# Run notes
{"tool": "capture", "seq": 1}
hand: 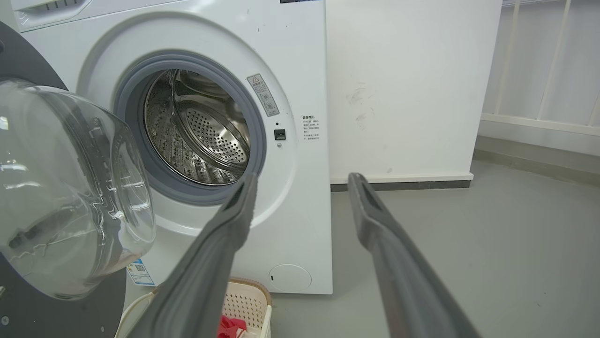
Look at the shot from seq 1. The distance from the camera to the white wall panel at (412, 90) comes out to 95.8 cm.
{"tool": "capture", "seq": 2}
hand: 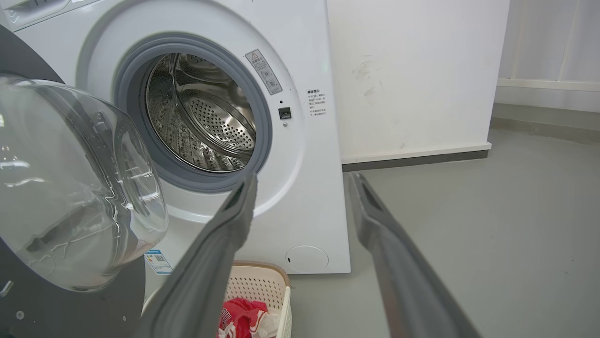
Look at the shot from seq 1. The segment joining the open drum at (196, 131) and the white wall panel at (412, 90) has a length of 88.0 cm.
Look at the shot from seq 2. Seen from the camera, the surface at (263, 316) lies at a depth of 51.9 cm.
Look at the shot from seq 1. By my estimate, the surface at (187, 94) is 80.7 cm from the camera.
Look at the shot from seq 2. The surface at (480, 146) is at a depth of 102.1 cm.
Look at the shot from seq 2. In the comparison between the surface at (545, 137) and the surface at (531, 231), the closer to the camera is the surface at (531, 231).
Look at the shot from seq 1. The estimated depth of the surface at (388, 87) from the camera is 96.3 cm.
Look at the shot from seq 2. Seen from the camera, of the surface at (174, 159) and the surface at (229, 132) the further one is the surface at (229, 132).
